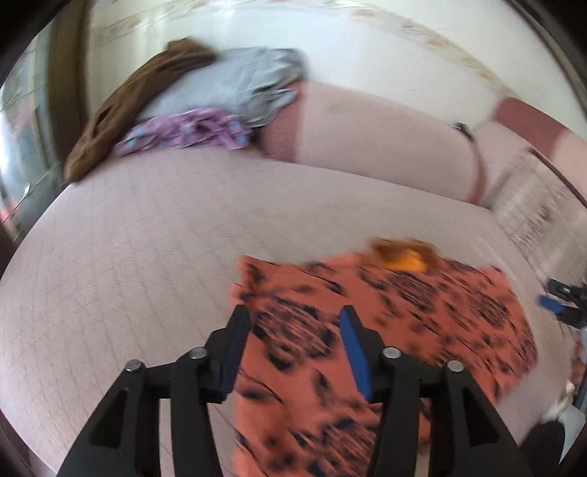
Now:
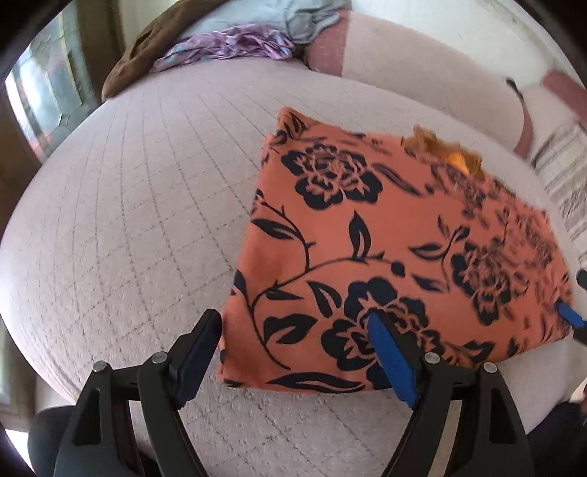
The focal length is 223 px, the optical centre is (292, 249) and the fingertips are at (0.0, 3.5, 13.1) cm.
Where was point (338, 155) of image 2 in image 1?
[295, 312]
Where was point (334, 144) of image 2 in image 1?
[291, 297]
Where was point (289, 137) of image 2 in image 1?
[251, 294]
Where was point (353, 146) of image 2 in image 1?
[309, 294]
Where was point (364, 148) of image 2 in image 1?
[320, 291]
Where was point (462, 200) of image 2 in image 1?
[412, 314]
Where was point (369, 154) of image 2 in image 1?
[324, 300]
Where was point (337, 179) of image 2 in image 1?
[296, 339]
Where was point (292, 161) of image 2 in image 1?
[256, 324]
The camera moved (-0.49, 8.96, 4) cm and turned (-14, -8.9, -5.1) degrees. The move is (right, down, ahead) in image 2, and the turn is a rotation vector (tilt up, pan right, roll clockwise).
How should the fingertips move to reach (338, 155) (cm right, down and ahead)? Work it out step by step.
Match in image 1: (295, 312)
Lens distortion: too large to triangulate
Estimated depth ≈ 17.5 cm
Right of the camera ≈ 3.9 cm
Down from the camera ≈ -8.0 cm
From the fingertips = (right, down, depth) - fingertips = (3.9, -8.0, 17.5) - (0.0, 3.5, 13.1) = (3.9, -11.5, 4.4) cm
Between the fingers? no
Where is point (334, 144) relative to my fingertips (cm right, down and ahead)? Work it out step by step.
Match in image 1: (291, 297)
Lens distortion: too large to triangulate
Estimated depth ≈ 18.4 cm
Right of the camera ≈ 3.7 cm
Down from the camera ≈ -9.5 cm
From the fingertips = (right, down, depth) - fingertips = (3.7, -9.5, 18.4) - (0.0, 3.5, 13.1) = (3.7, -13.0, 5.3) cm
Between the fingers? no
